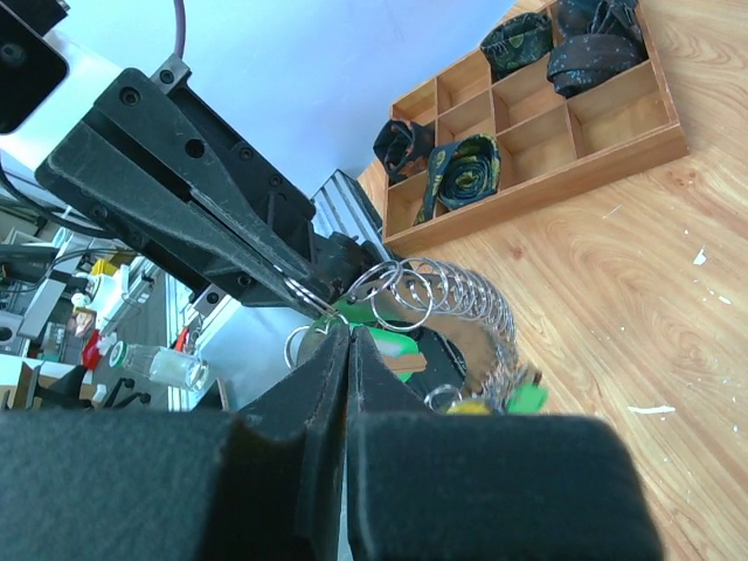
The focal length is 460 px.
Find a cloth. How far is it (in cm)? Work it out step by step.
Location: (465, 166)
Endpoints: (441, 146), (464, 205)
Size in pixels = sqrt((464 - 441)^2 + (205 - 146)^2) = 63 px
Actual size: about 7.6 cm
Depth = focal length * actual size / size in pixels = 460 * 7.6 / 63 = 55.5 cm
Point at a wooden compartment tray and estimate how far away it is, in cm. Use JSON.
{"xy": [588, 131], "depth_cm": 50.5}
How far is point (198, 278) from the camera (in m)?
0.221
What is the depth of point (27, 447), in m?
0.032
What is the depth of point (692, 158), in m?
0.424
